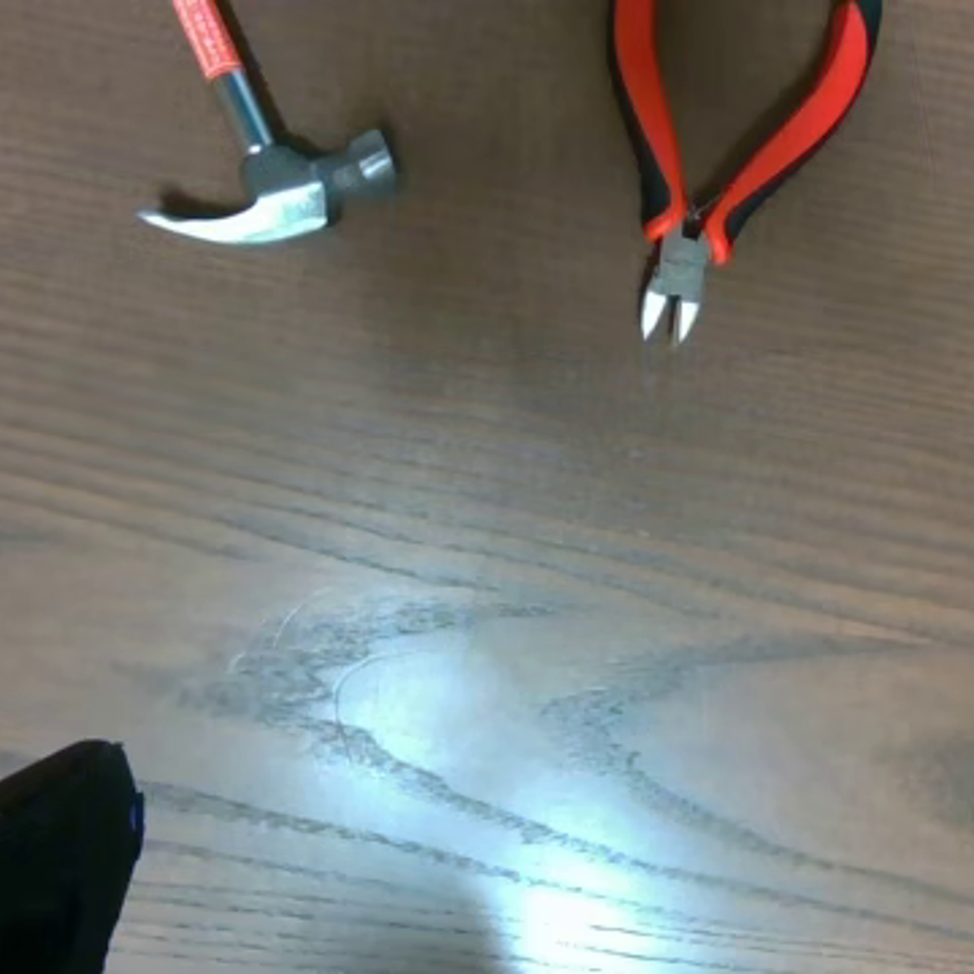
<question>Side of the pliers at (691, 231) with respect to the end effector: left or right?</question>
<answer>right</answer>
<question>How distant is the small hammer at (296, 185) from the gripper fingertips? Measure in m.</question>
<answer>approx. 0.184 metres</answer>
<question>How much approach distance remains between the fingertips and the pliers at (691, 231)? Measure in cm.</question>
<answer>approx. 17.3 centimetres</answer>
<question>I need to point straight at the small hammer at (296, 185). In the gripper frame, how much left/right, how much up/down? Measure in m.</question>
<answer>left: 0.070 metres, then up: 0.043 metres</answer>
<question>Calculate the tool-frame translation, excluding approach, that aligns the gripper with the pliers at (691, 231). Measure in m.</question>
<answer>right: 0.033 metres, then up: 0.030 metres</answer>
